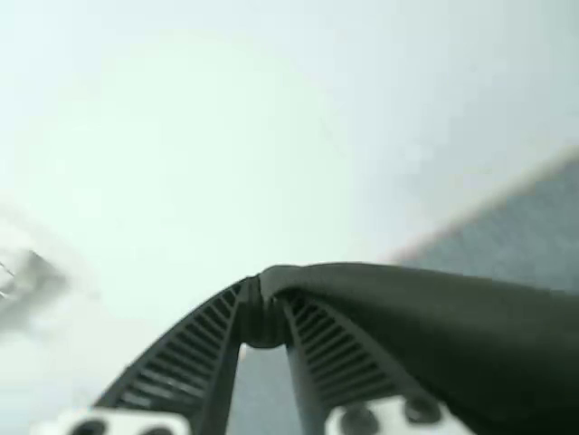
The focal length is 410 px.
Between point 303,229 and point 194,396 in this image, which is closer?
point 194,396

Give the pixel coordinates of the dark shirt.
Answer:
[434, 318]

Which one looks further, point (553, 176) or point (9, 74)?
point (553, 176)

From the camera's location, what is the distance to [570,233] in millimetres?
385

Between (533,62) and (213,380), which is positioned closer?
(213,380)

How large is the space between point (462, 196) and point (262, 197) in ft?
0.781

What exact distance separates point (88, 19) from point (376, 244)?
0.381 metres

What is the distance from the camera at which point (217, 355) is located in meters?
0.096

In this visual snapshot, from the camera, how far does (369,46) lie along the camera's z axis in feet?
1.323

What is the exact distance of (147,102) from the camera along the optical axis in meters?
0.400

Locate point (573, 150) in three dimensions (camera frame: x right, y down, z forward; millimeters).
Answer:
(311, -73, 446)

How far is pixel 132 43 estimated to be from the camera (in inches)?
14.77

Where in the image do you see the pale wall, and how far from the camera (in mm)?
(226, 135), 423 mm

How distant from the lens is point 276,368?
49.5cm

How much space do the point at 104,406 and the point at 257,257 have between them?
1.359 feet

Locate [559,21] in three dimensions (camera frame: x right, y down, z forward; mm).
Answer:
(271, -196, 405)

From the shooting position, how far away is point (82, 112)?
0.395 meters

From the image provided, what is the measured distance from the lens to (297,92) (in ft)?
1.363
